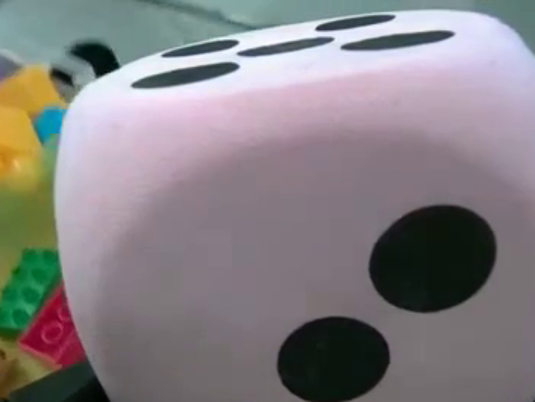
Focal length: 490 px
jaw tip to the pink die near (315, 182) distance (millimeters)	59
